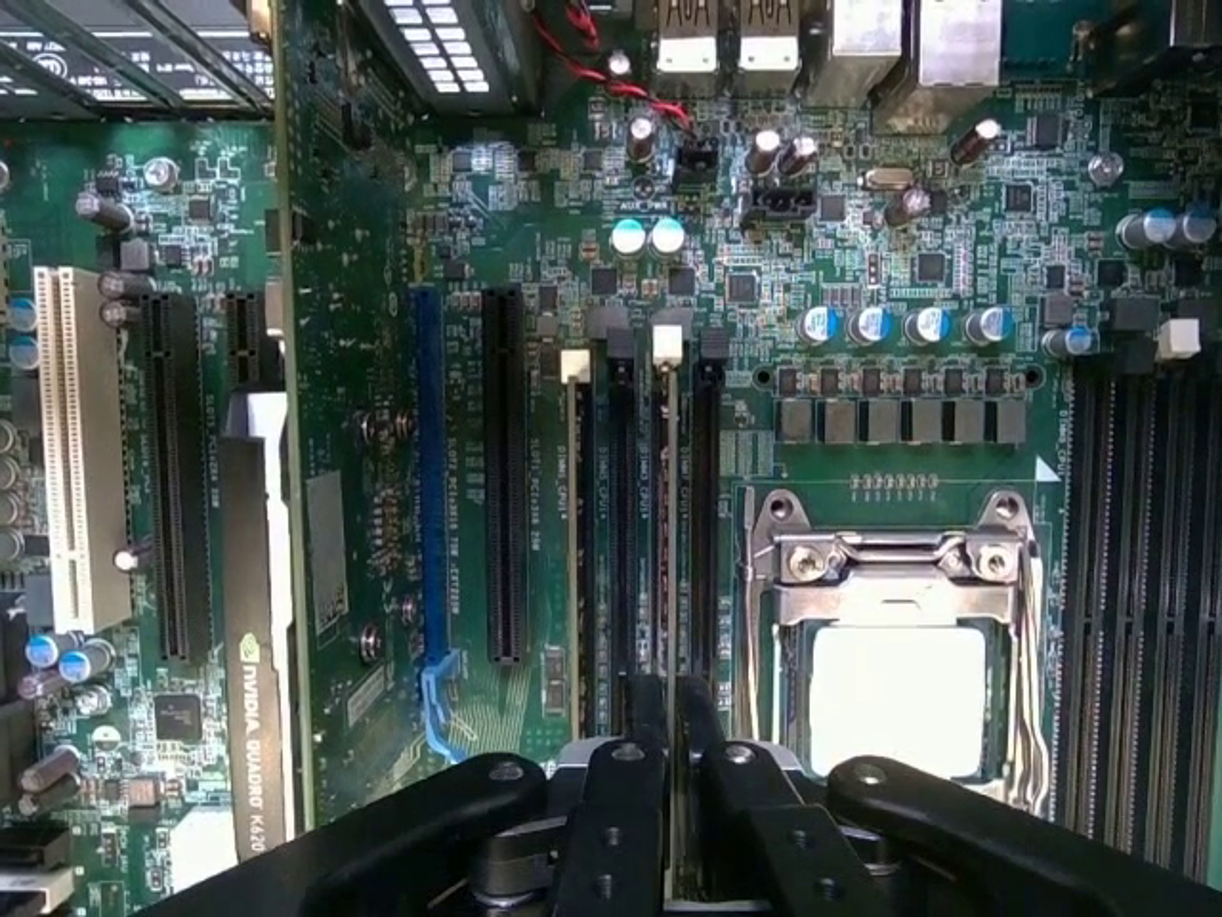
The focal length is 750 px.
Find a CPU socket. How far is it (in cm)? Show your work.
Location: (892, 671)
Edges: (749, 650), (1041, 650)
Size in pixels = 1041 - 749 = 292 px
Actual size ≈ 7.2 cm
Distance from the camera = focal length × actual size / size in pixels = 750 × 7.2 / 292 = 18.5 cm
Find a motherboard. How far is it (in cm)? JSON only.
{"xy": [917, 249], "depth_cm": 18.1}
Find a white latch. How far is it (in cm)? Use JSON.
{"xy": [663, 346], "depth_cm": 16.5}
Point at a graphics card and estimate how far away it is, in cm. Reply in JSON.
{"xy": [260, 631], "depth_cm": 11.9}
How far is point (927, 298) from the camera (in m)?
0.182
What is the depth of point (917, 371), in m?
0.182
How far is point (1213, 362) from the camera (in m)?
0.167
